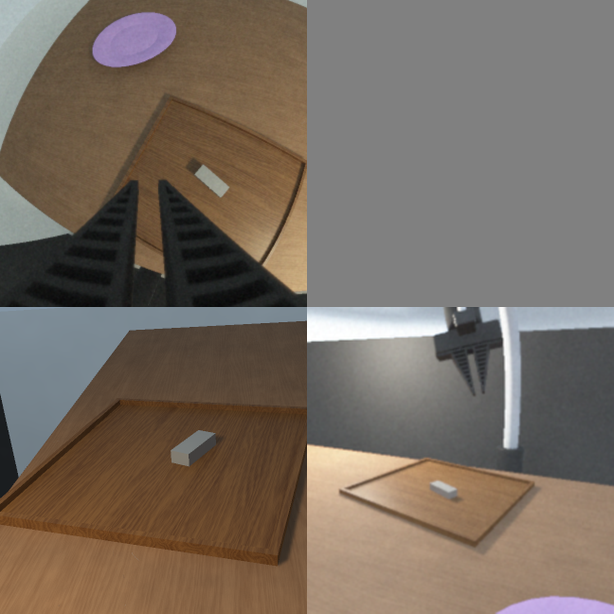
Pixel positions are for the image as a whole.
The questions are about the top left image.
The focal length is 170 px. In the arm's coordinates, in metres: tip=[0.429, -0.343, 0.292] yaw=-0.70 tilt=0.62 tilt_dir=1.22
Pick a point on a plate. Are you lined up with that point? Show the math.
Plate: at (134, 39)
Spot straight below the gripper: (174, 190)
Gap right in the image: about -0.081 m
Gap up in the image: about 0.391 m
Image right, in the arm's axes = (cos(yaw), sin(yaw)) = (cos(-0.70), sin(-0.70)) = (0.765, -0.644)
Image up, in the arm's axes = (-sin(yaw), cos(yaw)) = (0.644, 0.765)
Move = gap right * image right + gap up * image up = -0.081 * (0.765, -0.644) + 0.391 * (0.644, 0.765) = (0.190, 0.351) m
Target = tip + move = (0.429, -0.343) + (0.190, 0.351) = (0.619, 0.008) m
Length of the move = sqrt(0.190^2 + 0.351^2) = 0.399 m
Lined up (within 0.02 m)? 0.399 >= 0.02, so no
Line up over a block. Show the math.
Block: at (212, 181)
Spot straight below the gripper: (174, 190)
Gap right in the image: about 0.063 m
Gap up in the image: about 0.010 m
Image right, in the arm's axes = (cos(yaw), sin(yaw)) = (cos(-0.70), sin(-0.70)) = (0.765, -0.644)
Image up, in the arm's axes = (-sin(yaw), cos(yaw)) = (0.644, 0.765)
Move = gap right * image right + gap up * image up = 0.063 * (0.765, -0.644) + 0.010 * (0.644, 0.765) = (0.055, -0.033) m
Target = tip + move = (0.429, -0.343) + (0.055, -0.033) = (0.484, -0.376) m
Length of the move = sqrt(0.055^2 + (-0.033)^2) = 0.064 m
Lined up to begin with (within 0.02 m)? 0.064 >= 0.02, so no
